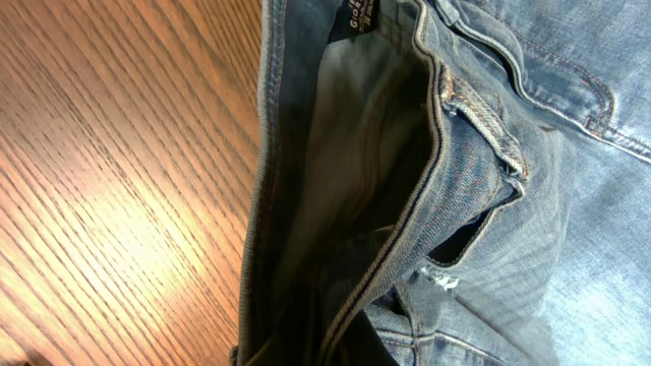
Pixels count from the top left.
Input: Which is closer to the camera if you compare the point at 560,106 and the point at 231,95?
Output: The point at 231,95.
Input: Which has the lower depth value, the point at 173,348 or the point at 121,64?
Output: The point at 121,64.
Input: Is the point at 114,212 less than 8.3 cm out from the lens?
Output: No.
